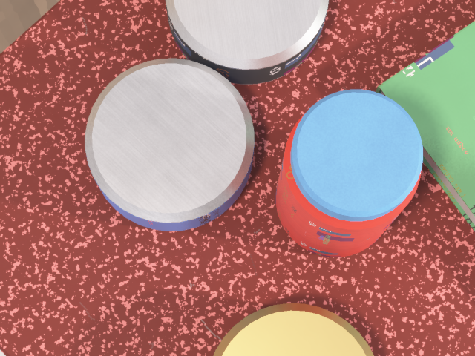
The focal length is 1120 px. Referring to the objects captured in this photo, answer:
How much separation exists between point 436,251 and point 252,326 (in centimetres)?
11.1

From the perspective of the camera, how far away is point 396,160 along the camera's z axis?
0.478 m

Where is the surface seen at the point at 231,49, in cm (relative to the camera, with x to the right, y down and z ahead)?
(-0.3, -6.5, 57.0)

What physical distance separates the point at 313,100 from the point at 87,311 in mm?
163

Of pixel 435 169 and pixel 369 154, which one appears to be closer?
pixel 369 154

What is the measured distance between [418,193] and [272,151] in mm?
80

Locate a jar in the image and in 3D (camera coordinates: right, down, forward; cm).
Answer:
[347,172], at (4.7, -0.2, 47.7)

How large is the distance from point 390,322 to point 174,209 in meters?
0.126

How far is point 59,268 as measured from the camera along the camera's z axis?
58.1cm

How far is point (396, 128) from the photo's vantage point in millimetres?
481

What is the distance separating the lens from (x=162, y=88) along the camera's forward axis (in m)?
0.565

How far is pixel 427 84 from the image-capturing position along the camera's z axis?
1.915ft

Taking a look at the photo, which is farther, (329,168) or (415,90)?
(415,90)

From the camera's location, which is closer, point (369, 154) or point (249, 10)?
point (369, 154)

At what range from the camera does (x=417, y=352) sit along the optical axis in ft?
1.882

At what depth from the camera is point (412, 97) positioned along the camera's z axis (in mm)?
582

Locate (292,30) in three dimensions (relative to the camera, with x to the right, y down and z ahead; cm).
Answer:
(2.8, -7.5, 57.2)

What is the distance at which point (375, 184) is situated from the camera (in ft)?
1.562
